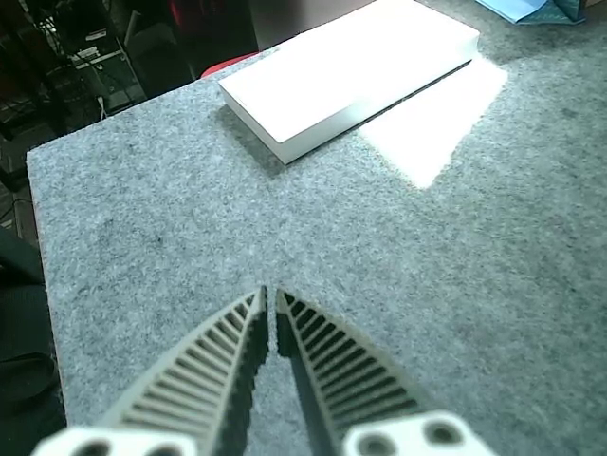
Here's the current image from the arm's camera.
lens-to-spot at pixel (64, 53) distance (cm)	125.7
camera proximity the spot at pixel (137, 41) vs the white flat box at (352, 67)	white flat box at (352, 67)
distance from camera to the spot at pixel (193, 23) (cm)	100.0
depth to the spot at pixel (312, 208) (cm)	28.4
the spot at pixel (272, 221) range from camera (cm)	28.3
